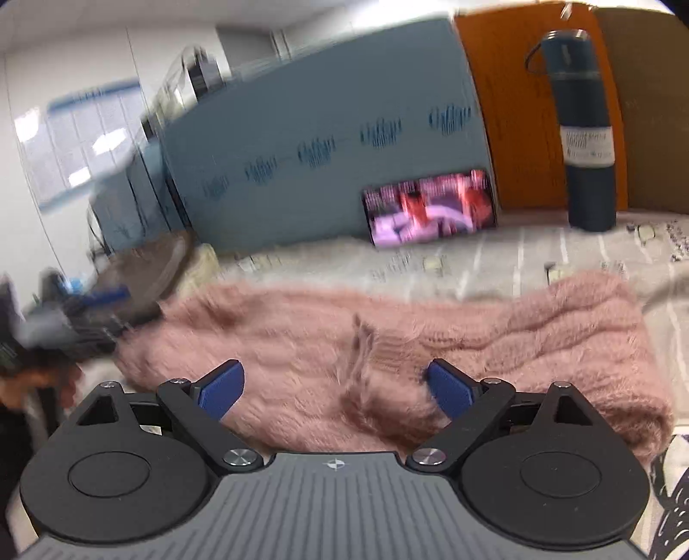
Query: How far is the dark flask near column 581, row 129 from the spot at pixel column 432, row 192? I need it in inches. Reply in plain English.
Result: Roughly 7.7 in.
Query: Where in the image can you see a phone playing video?
Result: column 431, row 207
Query: Relative to the camera, is the spot at pixel column 386, row 408 farther off than the orange board? Return a boolean.
Result: false
Query: Is the spot at pixel column 503, row 176 more distant from the camera than 9 in? Return a boolean.
Result: true
